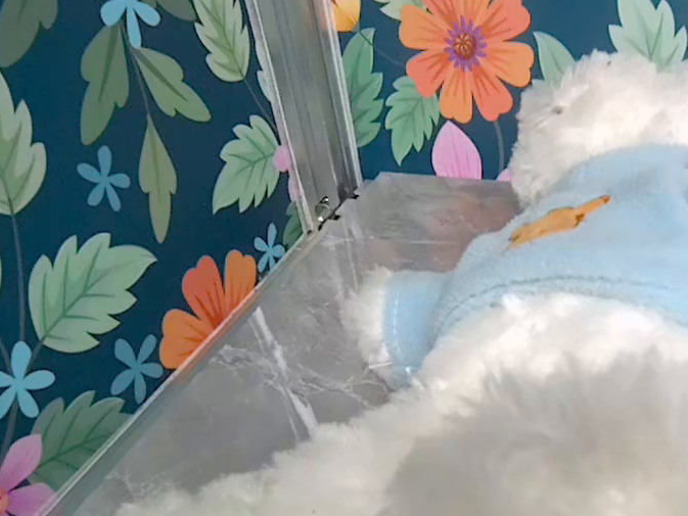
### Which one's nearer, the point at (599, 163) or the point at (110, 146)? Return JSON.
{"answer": "point at (599, 163)"}

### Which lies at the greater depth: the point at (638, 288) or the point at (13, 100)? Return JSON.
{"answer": "point at (13, 100)"}

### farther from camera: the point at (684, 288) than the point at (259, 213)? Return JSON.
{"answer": false}

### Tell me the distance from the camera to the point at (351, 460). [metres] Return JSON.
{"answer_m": 0.167}

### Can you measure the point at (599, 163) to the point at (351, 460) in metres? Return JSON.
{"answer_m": 0.133}

